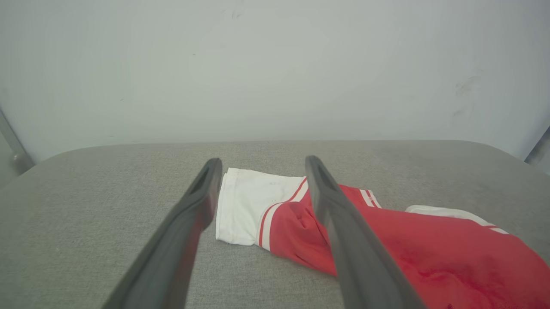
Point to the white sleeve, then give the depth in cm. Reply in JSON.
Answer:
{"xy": [245, 206], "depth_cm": 27.8}

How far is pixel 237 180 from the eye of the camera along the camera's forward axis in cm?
32.5

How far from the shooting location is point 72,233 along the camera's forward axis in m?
0.24

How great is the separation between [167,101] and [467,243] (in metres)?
0.65

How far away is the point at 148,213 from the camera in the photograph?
274mm

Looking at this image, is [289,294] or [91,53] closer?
[289,294]

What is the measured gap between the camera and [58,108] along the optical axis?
0.55 metres

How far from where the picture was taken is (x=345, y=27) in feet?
1.78

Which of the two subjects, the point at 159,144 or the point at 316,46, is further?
the point at 316,46

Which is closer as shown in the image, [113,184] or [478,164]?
[113,184]

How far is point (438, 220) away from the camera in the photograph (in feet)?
0.69

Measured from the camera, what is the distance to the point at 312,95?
0.62 meters

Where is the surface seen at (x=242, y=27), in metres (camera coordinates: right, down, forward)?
(-0.079, -0.295, 0.515)

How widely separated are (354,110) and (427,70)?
0.25m

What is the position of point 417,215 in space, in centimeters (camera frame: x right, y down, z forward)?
(15.5, 7.4, 22.4)

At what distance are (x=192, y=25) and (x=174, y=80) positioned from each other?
14.3cm

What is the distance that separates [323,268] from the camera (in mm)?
209

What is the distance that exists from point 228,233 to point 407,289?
22.4 centimetres
